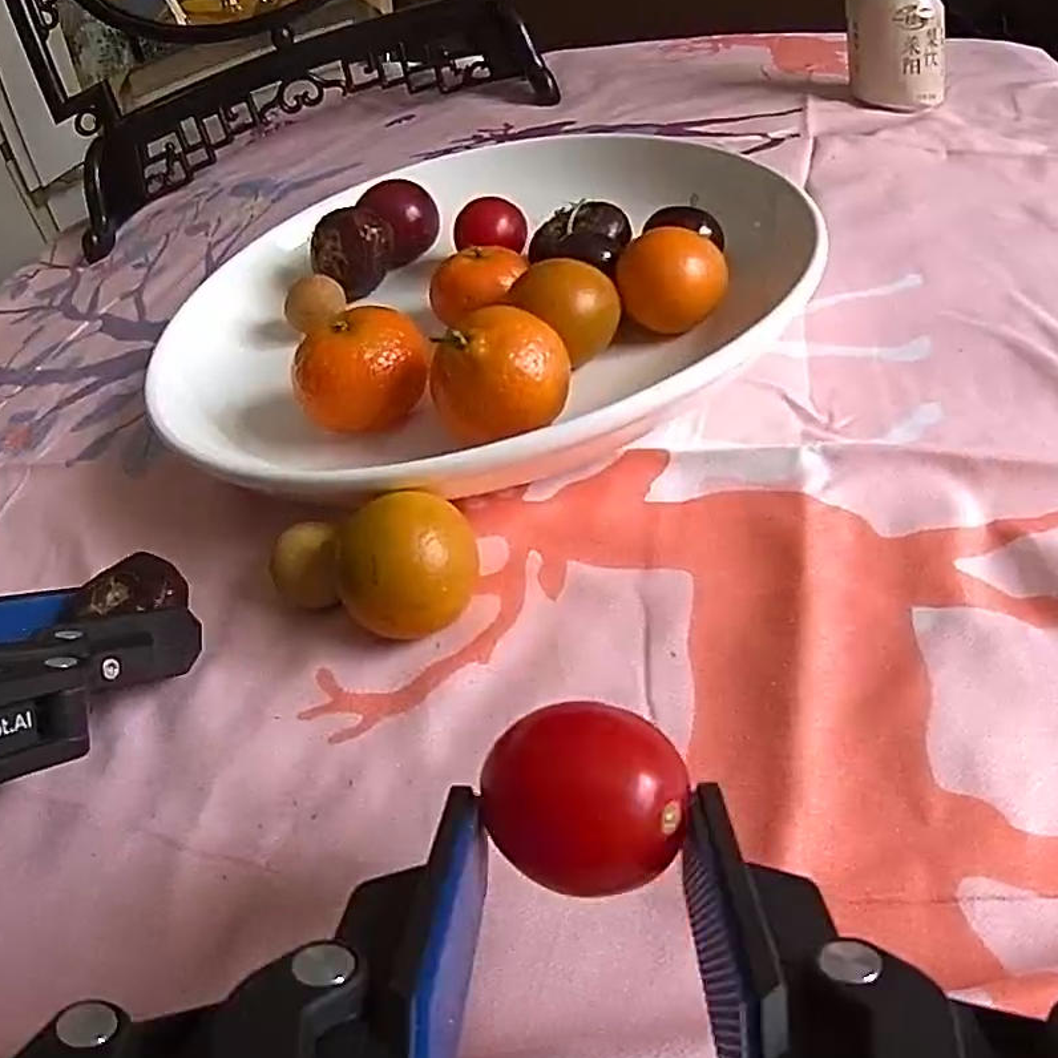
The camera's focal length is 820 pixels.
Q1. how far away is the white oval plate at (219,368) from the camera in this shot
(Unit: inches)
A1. The depth is 11.5 inches.

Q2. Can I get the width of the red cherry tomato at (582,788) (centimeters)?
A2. Just about 2.9 centimeters.

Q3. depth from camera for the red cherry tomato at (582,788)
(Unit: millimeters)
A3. I'd say 107 millimeters.

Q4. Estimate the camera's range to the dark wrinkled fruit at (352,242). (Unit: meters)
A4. The camera is 0.306 meters from the dark wrinkled fruit at (352,242).

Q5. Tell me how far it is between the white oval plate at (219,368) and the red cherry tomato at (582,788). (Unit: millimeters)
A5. Roughly 263 millimeters.

